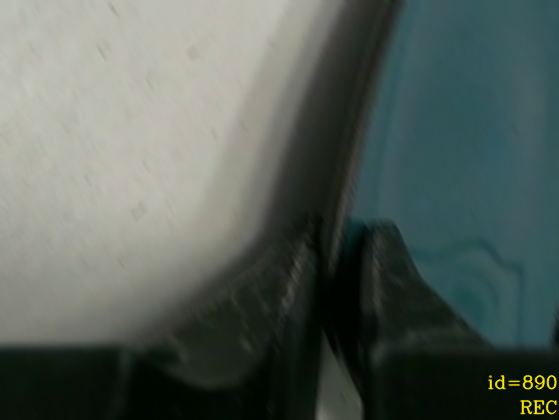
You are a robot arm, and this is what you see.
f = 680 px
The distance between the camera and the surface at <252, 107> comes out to 0.133 meters.
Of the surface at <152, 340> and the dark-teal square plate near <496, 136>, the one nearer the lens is the surface at <152, 340>.
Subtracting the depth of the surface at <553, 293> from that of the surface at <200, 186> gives -0.160 meters.
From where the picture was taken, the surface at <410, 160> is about 0.164 meters away.
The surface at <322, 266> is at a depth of 0.128 meters.
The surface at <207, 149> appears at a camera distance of 0.126 meters.
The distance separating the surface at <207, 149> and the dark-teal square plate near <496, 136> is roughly 0.116 meters.
